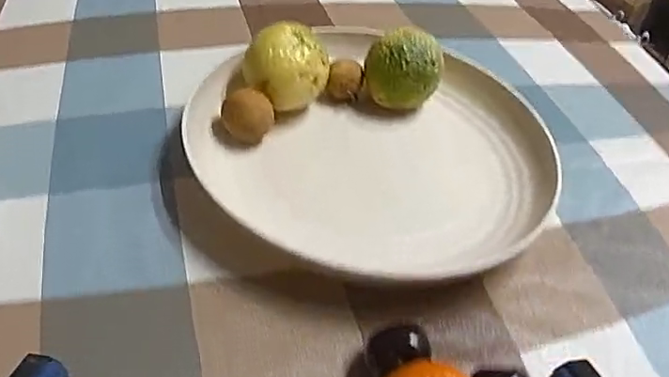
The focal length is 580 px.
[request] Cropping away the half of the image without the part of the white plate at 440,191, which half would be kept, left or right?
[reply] right
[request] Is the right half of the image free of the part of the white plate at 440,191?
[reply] no
